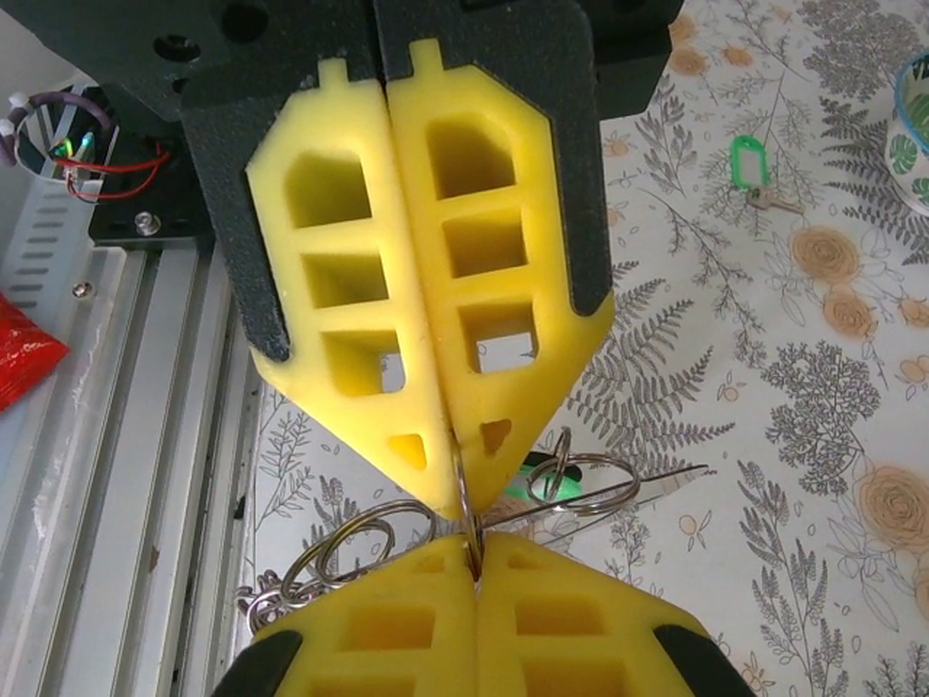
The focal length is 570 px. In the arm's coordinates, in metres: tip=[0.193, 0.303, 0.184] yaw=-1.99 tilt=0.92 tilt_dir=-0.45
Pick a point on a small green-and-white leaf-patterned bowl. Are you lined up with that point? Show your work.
Small green-and-white leaf-patterned bowl: pixel (907, 129)
Where the gripper would land if lowered vertically: (456, 612)
Gap right in the picture ≈ 0.245 m
Gap up in the picture ≈ 0.232 m
Picture right, in the arm's axes = (cos(yaw), sin(yaw)) = (cos(-1.99), sin(-1.99)) = (-0.407, -0.913)
Picture up, in the arm's axes = (-sin(yaw), cos(yaw)) = (0.913, -0.407)
Move = gap right * picture right + gap up * picture up = 0.245 * (-0.407, -0.913) + 0.232 * (0.913, -0.407) = (0.112, -0.318) m
New position = tip + move = (0.193, 0.303) + (0.112, -0.318) = (0.305, -0.015) m
Distance to move = sqrt(0.112^2 + (-0.318)^2) = 0.337 m
Lined up (within 0.02 m)? 0.337 >= 0.02, so no
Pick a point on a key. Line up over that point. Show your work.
Key: pixel (762, 196)
Where the gripper would land if lowered vertically: (456, 612)
Gap right in the picture ≈ 0.189 m
Gap up in the picture ≈ 0.230 m
Picture right, in the arm's axes = (cos(yaw), sin(yaw)) = (cos(-1.99), sin(-1.99)) = (-0.407, -0.913)
Picture up, in the arm's axes = (-sin(yaw), cos(yaw)) = (0.913, -0.407)
Move = gap right * picture right + gap up * picture up = 0.189 * (-0.407, -0.913) + 0.230 * (0.913, -0.407) = (0.133, -0.266) m
New position = tip + move = (0.193, 0.303) + (0.133, -0.266) = (0.326, 0.037) m
Distance to move = sqrt(0.133^2 + (-0.266)^2) = 0.297 m
Lined up before moving (within 0.02 m)? 0.297 >= 0.02, so no
